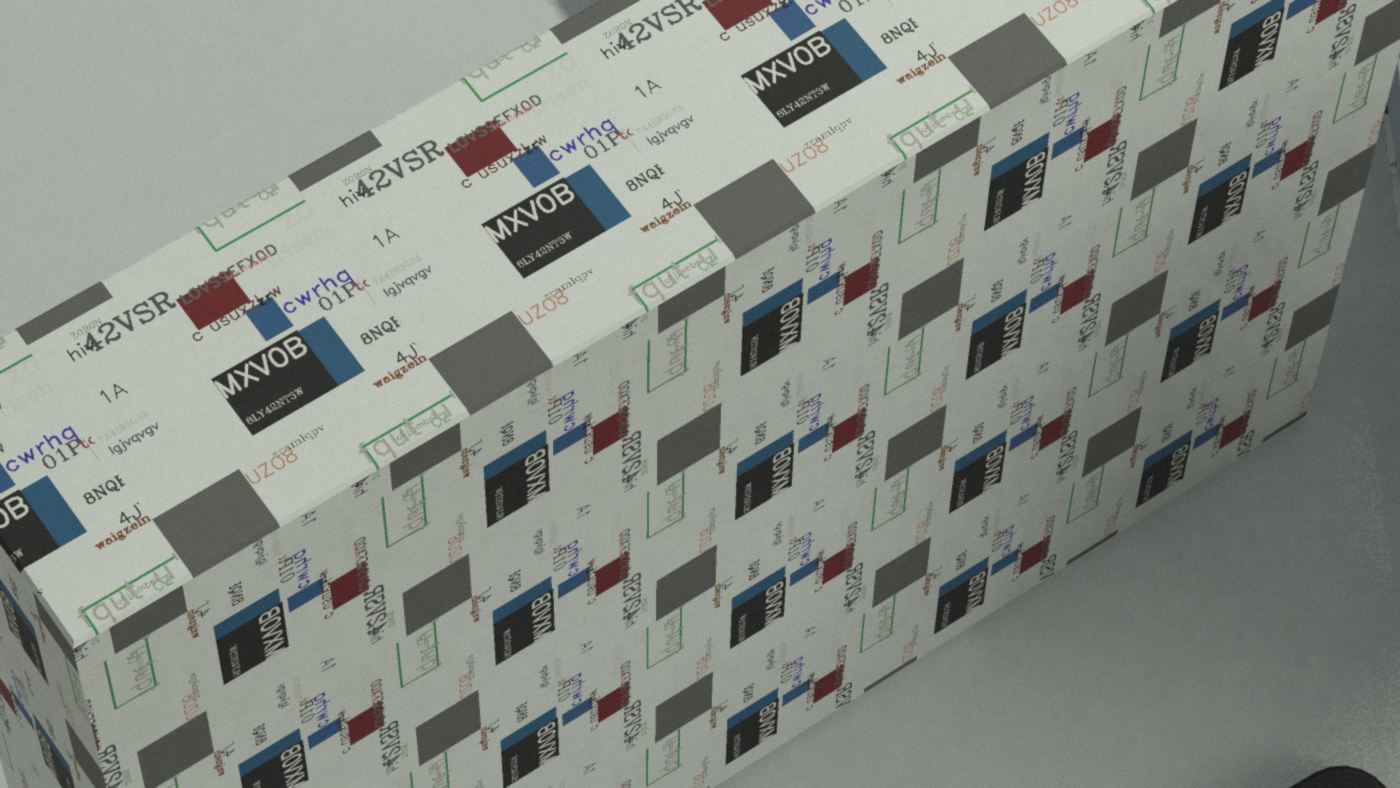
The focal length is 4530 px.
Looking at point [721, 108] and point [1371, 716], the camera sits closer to point [721, 108].
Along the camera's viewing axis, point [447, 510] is 30.3 in out.
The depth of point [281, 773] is 31.9 in.
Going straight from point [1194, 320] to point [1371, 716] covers 4.1 in.
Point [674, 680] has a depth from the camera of 35.0 in.
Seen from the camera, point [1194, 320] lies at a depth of 35.8 in.
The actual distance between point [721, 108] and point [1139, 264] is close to 4.9 in.
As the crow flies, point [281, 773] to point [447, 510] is 2.8 in.
